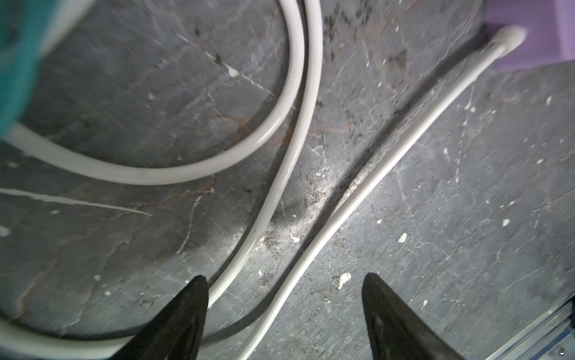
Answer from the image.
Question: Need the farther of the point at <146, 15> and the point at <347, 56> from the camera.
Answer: point at <347, 56>

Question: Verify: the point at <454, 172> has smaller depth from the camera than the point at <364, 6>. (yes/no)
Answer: No

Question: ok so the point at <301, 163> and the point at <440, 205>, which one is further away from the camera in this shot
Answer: point at <440, 205>

